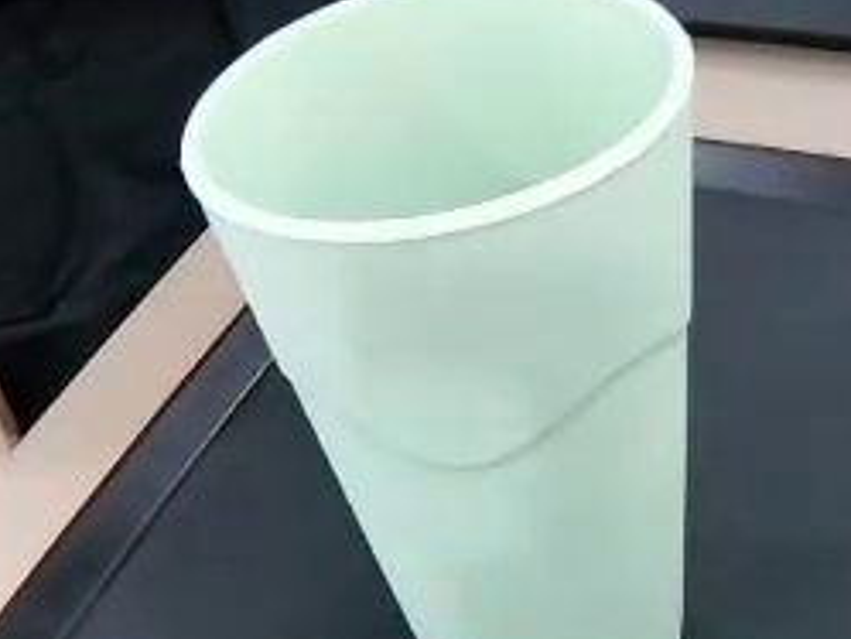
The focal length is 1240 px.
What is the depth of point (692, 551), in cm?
32.8
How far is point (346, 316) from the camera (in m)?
0.188
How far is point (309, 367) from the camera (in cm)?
20.5
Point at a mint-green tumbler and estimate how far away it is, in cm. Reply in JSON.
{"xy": [510, 275], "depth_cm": 18.1}
